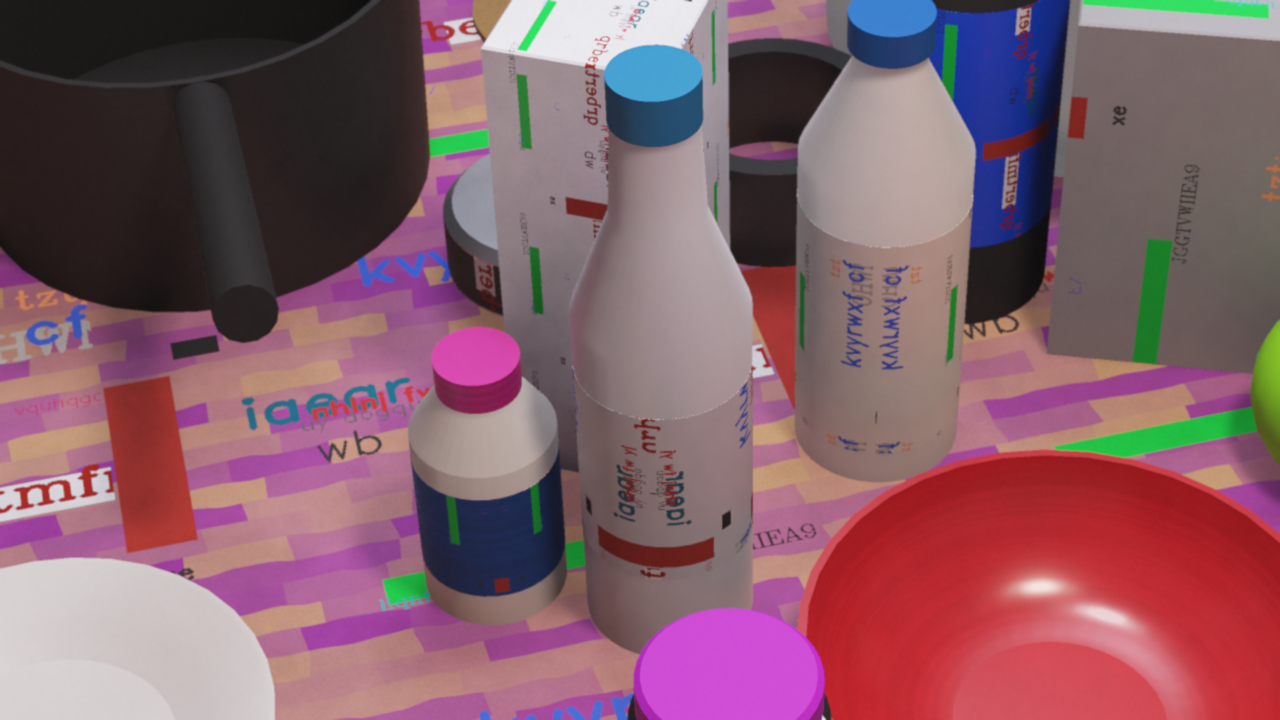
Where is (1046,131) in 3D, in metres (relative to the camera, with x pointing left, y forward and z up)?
(-0.156, 1.016, 0.088)

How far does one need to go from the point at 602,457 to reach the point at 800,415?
0.144m

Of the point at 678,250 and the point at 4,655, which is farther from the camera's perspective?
the point at 4,655

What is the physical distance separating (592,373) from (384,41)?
0.836ft

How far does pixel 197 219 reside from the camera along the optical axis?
0.921 meters

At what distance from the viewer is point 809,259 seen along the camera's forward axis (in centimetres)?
94.5

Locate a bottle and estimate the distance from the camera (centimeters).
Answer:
[661,369], 84.2 centimeters

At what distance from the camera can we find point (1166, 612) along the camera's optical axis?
0.927 metres

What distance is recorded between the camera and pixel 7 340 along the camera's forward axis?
1.072 m

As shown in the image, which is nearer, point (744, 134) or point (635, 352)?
point (635, 352)

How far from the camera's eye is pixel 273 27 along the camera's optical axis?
1.216 m

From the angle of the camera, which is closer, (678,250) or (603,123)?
(678,250)

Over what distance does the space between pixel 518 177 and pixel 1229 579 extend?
284 mm

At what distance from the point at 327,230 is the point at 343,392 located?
77mm

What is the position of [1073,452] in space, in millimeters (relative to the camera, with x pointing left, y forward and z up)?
(-154, 938, -33)

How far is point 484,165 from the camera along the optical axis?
1.093m

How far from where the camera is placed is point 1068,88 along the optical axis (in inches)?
46.19

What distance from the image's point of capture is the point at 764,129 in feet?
3.781
